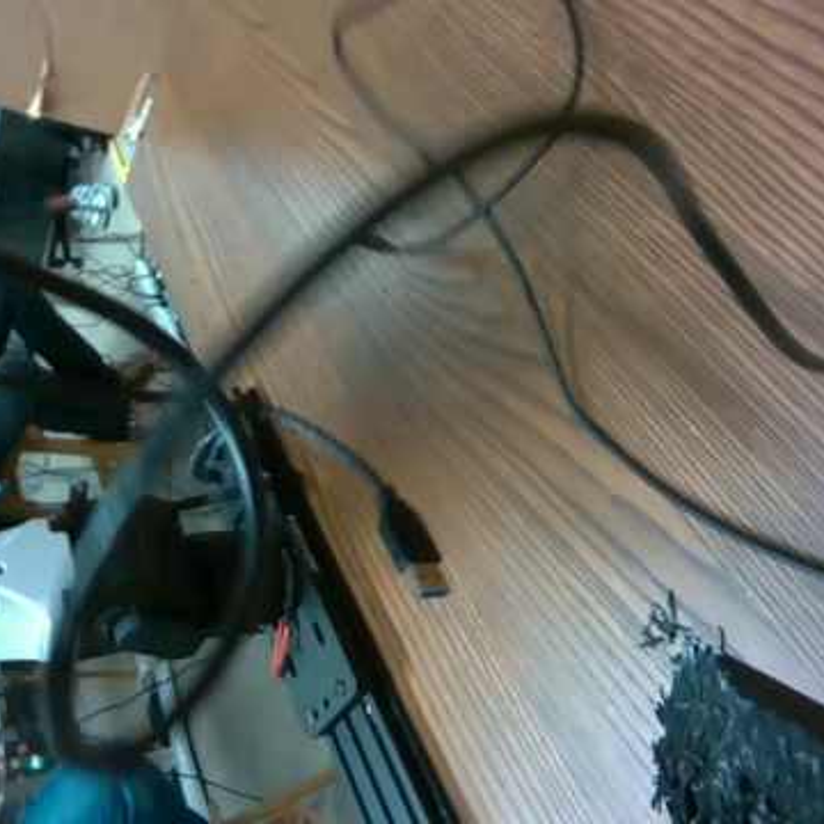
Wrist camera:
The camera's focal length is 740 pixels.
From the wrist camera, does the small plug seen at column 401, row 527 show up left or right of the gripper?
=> Right for the small plug seen at column 401, row 527.
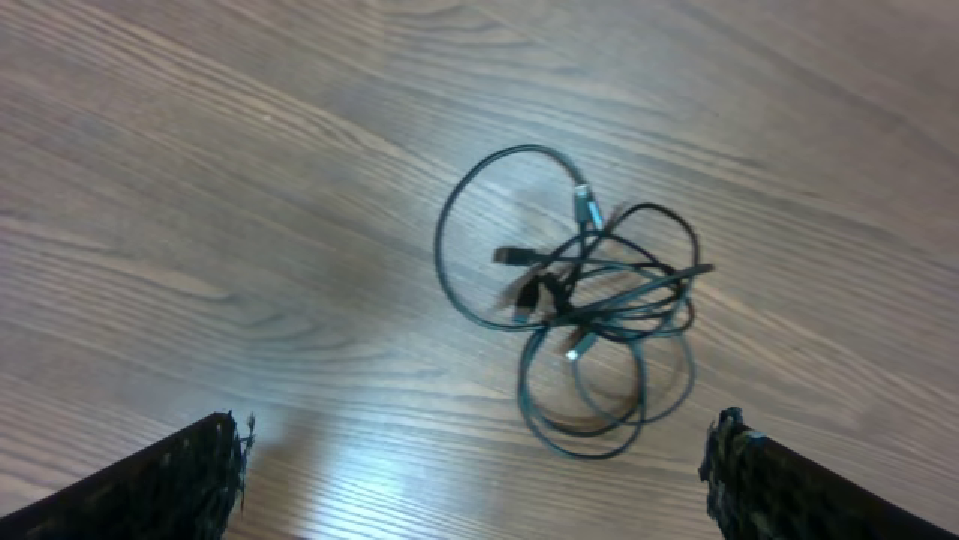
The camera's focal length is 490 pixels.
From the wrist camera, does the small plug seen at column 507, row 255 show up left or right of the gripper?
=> Right for the small plug seen at column 507, row 255.
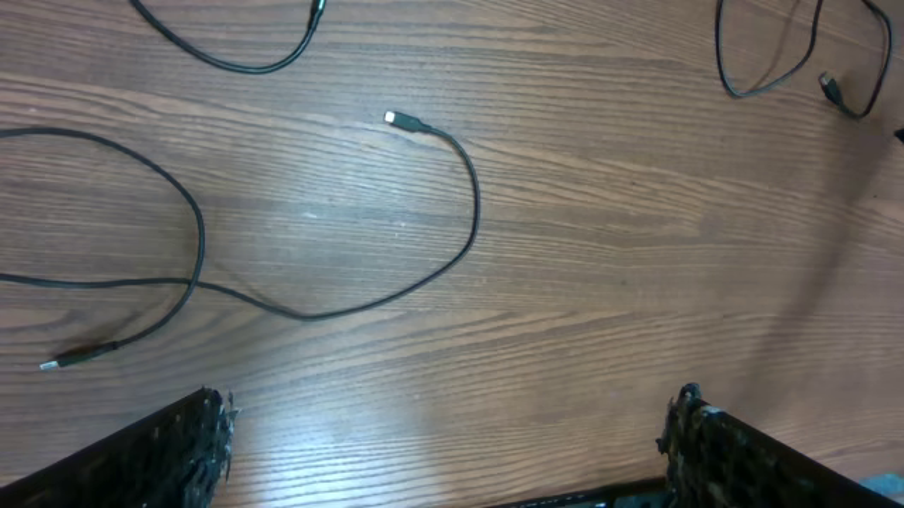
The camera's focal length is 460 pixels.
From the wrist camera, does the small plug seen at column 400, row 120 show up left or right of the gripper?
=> Left for the small plug seen at column 400, row 120.
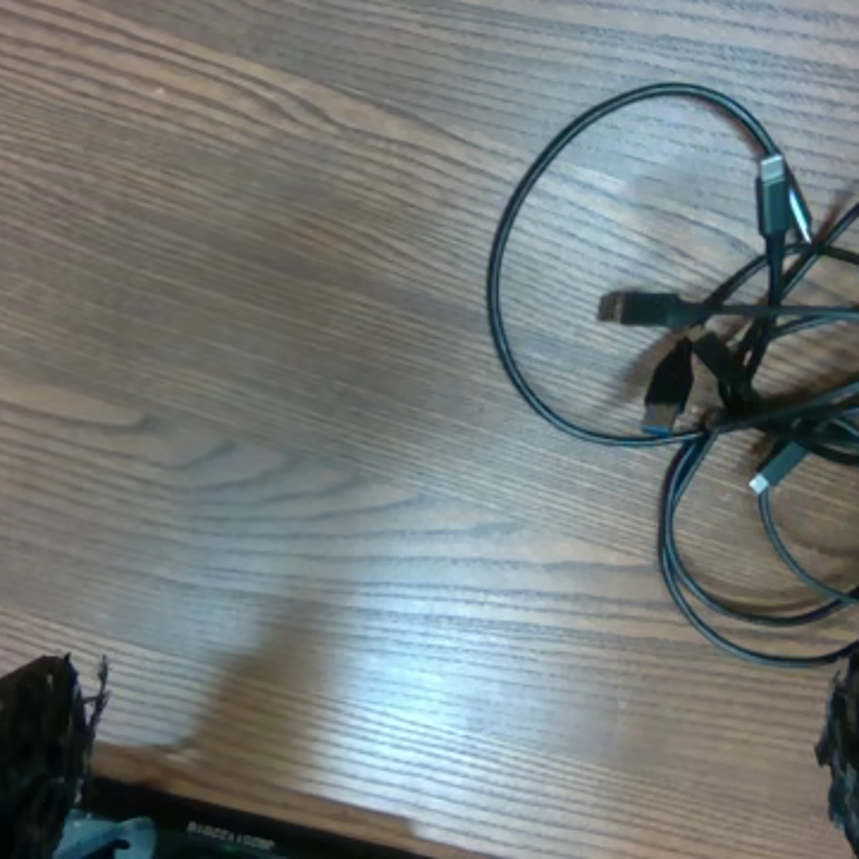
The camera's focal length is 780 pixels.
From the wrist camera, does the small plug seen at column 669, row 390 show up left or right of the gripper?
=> Right for the small plug seen at column 669, row 390.
